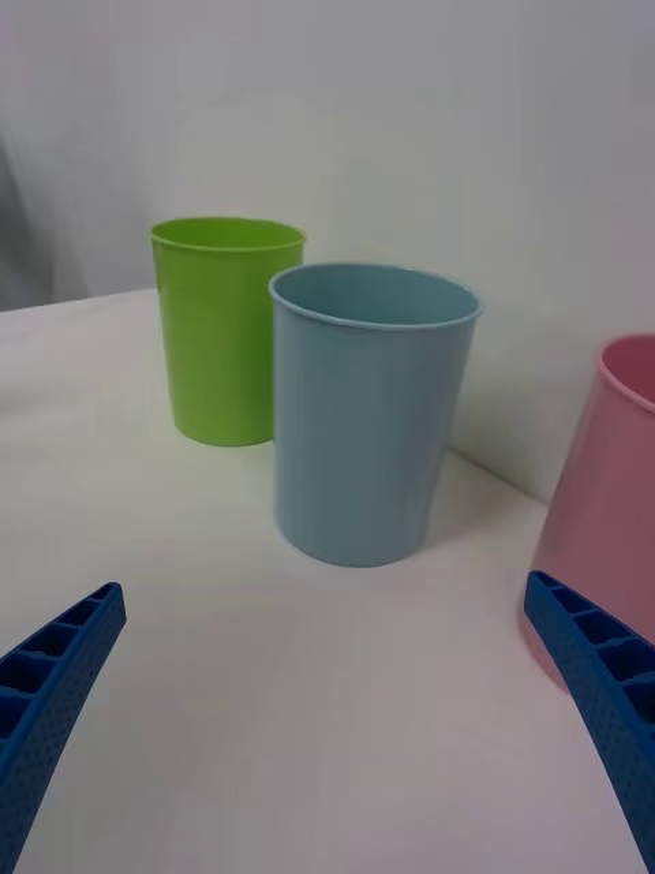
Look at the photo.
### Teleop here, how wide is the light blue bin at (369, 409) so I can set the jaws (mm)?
Best guess: 144 mm.

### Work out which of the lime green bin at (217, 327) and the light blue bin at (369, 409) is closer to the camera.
The nearer one is the light blue bin.

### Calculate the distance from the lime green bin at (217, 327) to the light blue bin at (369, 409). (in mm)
Looks like 226 mm.

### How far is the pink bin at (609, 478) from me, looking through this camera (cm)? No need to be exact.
I'd say 31 cm.

